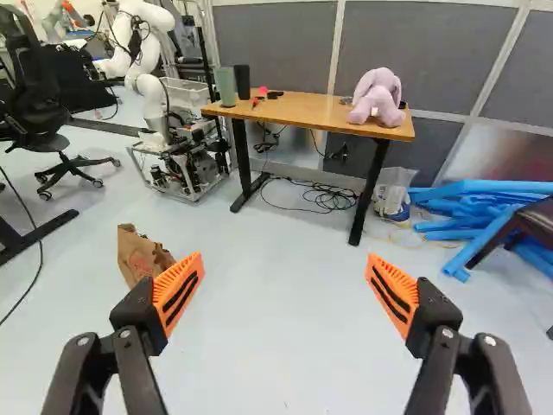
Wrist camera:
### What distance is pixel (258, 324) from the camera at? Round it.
about 0.94 m

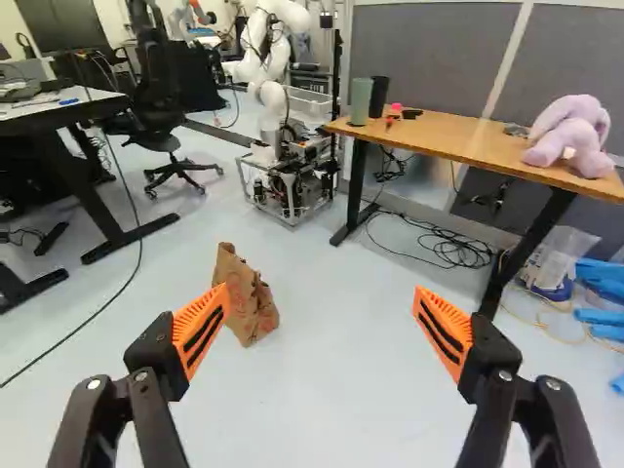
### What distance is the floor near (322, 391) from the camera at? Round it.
about 0.87 m

